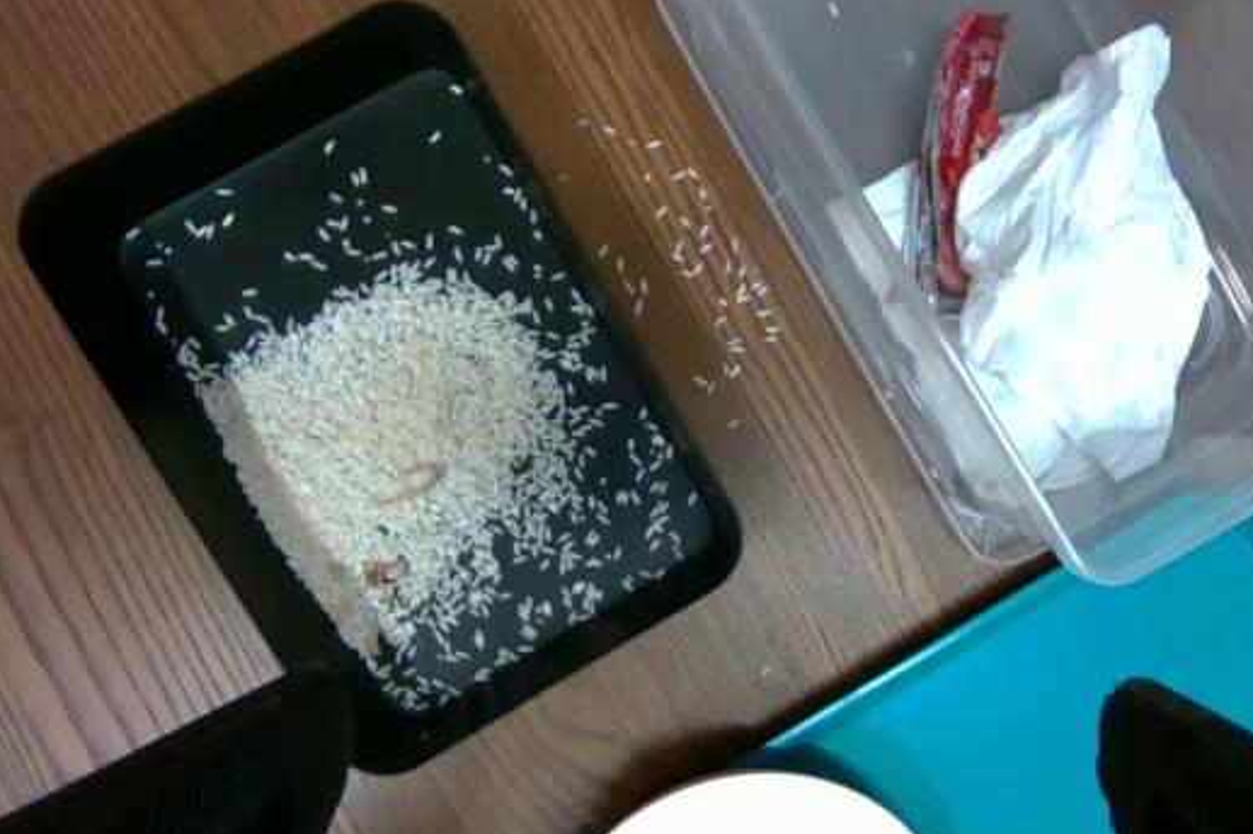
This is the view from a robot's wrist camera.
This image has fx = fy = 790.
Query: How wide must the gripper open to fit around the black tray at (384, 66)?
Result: 195 mm
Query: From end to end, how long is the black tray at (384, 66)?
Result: 286 mm
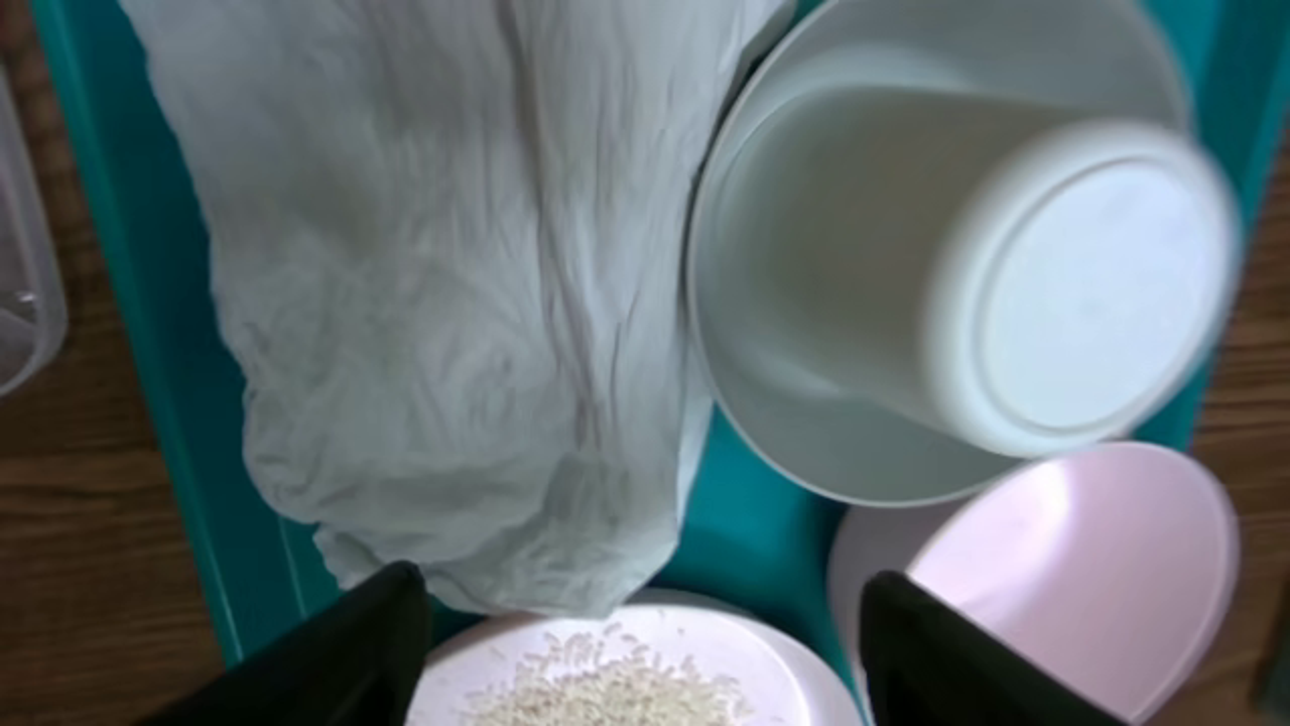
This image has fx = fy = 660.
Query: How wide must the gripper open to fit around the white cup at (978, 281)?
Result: 54 mm
